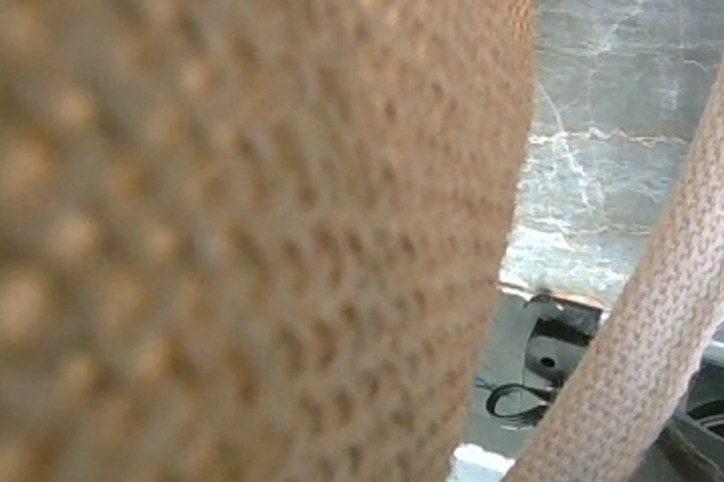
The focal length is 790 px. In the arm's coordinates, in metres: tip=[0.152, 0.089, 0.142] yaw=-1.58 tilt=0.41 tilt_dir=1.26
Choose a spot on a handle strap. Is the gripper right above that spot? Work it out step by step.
Handle strap: at (684, 226)
Going straight down, the gripper lands at: (604, 78)
Gap right in the image ≈ 0.037 m
Gap up in the image ≈ 0.052 m, after correcting for the viewing angle (in raw pixels, the point is below the landing spot)
Image right, in the arm's axes = (cos(yaw), sin(yaw)) = (cos(-1.58), sin(-1.58)) = (-0.009, -1.000)
Image up, in the arm's axes = (-sin(yaw), cos(yaw)) = (1.000, -0.009)
Move = gap right · image right + gap up · image up = 0.037 · (-0.009, -1.000) + 0.052 · (1.000, -0.009) = (0.052, -0.037) m
New position = tip + move = (0.152, 0.089) + (0.052, -0.037) = (0.204, 0.052) m
Length of the move = √(0.052² + (-0.037)²) = 0.064 m
Lined up (within 0.02 m)? 0.064 ≥ 0.02, so no
